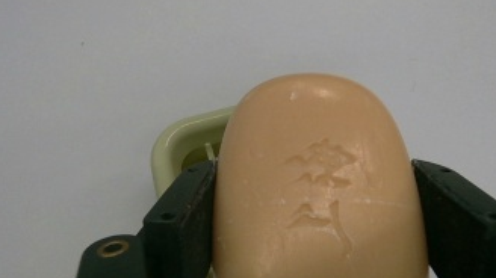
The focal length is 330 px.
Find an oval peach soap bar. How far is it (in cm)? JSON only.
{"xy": [321, 245], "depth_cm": 7.0}
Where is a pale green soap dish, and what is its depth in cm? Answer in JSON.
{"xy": [186, 144], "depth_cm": 14.6}
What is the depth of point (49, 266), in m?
0.144
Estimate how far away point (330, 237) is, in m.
0.071
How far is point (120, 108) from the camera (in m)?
0.187
